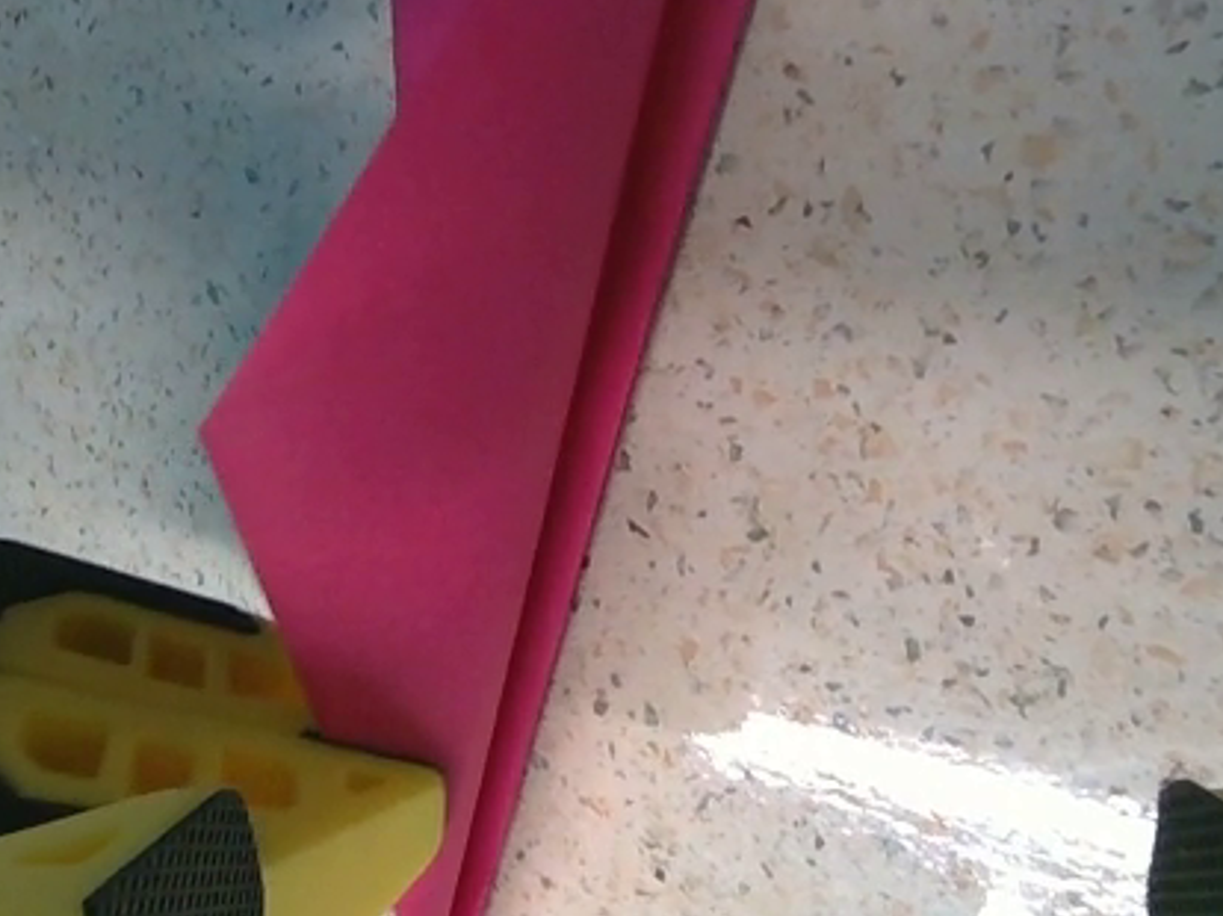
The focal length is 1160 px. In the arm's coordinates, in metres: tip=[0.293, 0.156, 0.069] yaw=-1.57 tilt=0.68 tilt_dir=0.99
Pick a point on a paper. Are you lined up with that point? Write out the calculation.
Paper: at (412, 429)
Spot straight below the gripper: (988, 650)
Offset right in the picture: about -0.057 m
Offset up in the picture: about 0.029 m
Picture right, in the arm's axes = (cos(yaw), sin(yaw)) = (cos(-1.57), sin(-1.57)) = (0.001, -1.000)
Picture up, in the arm's axes = (-sin(yaw), cos(yaw)) = (1.000, 0.001)
Move = offset right * picture right + offset up * picture up = -0.057 * (0.001, -1.000) + 0.029 * (1.000, 0.001) = (0.029, 0.057) m
Goal = tip + move = (0.293, 0.156) + (0.029, 0.057) = (0.322, 0.213) m
Length of the move = sqrt(0.029^2 + 0.057^2) = 0.064 m
Lined up (within 0.02 m)? 0.064 >= 0.02, so no
